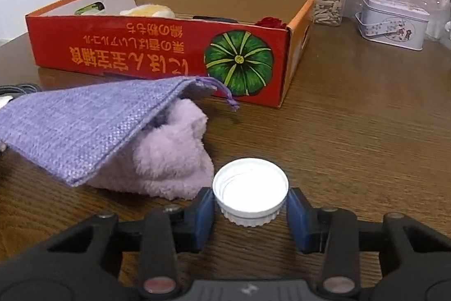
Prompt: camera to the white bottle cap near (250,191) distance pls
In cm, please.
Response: Depth: 13.2 cm.

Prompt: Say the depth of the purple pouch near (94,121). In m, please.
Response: Somewhere near 0.134 m.

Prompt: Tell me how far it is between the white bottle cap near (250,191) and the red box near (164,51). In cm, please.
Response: It's about 17.9 cm.

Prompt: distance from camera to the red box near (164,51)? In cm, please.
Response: Maybe 26.2 cm.

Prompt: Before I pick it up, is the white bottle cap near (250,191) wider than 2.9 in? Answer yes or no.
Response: No

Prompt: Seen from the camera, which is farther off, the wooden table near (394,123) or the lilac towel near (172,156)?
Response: The wooden table is deeper.

